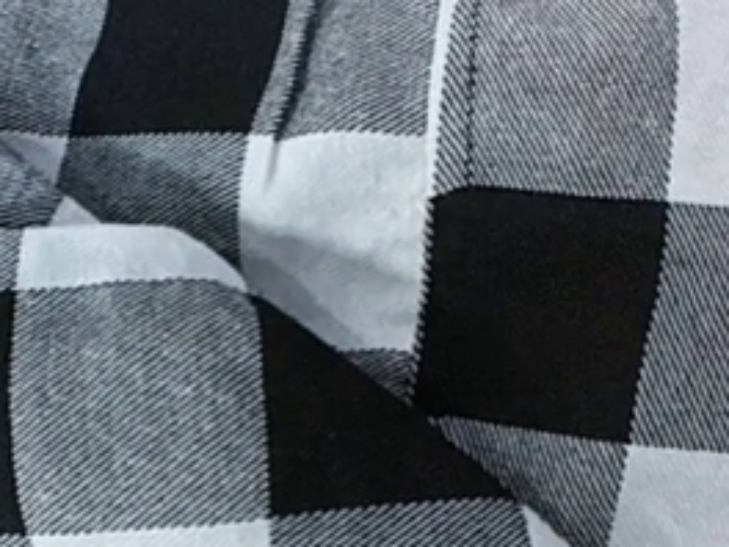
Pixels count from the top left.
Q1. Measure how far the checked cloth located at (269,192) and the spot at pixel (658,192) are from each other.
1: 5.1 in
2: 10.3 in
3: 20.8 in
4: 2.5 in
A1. 4

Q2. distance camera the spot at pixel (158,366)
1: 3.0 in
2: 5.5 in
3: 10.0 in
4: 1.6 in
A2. 2

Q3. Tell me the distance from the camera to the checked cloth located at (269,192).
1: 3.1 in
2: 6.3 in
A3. 2

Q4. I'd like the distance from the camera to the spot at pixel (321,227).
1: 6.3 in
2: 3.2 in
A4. 1

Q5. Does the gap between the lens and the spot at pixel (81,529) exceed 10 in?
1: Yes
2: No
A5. 2

